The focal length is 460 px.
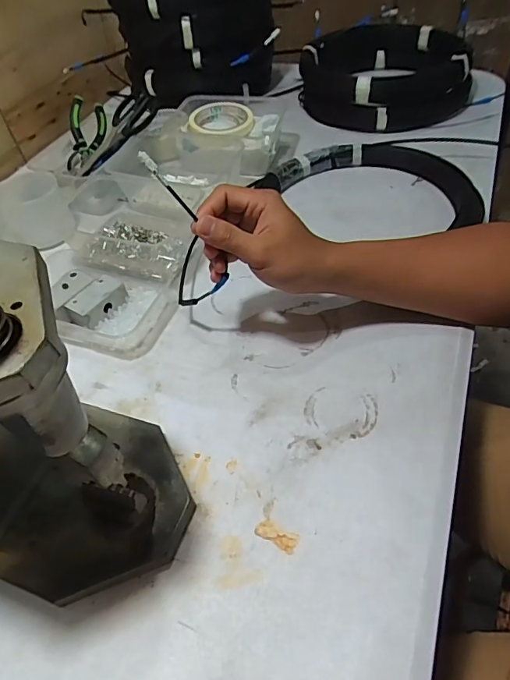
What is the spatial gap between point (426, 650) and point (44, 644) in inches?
10.24

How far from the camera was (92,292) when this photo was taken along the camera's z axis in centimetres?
52.3

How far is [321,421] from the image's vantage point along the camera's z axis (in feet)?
1.370

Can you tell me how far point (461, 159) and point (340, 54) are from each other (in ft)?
1.226

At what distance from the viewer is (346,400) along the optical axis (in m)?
0.428

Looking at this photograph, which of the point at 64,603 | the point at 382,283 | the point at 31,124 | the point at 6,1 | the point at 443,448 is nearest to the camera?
the point at 64,603

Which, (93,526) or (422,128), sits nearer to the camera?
(93,526)

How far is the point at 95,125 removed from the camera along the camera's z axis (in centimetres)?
74.3

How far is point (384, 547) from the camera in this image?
0.340 m

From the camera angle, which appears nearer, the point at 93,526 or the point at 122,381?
the point at 93,526

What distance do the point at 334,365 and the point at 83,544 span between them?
27.1 cm

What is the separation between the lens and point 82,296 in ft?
1.712

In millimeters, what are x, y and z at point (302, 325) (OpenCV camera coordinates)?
(51, -16, 498)

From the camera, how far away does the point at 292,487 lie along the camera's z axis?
38.0cm

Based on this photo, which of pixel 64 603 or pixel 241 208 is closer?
pixel 64 603

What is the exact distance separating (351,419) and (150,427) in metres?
0.182

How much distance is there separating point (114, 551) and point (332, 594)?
0.165 meters

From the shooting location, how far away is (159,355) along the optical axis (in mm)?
495

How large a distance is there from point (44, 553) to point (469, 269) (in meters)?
0.437

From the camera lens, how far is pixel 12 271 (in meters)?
0.248

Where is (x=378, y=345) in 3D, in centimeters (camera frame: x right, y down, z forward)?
(12.5, 0.6, 46.2)

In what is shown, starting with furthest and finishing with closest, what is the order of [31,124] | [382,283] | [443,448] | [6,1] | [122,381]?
[31,124] > [6,1] > [122,381] > [382,283] > [443,448]

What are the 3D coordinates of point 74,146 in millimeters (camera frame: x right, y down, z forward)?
(-277, -297, 703)
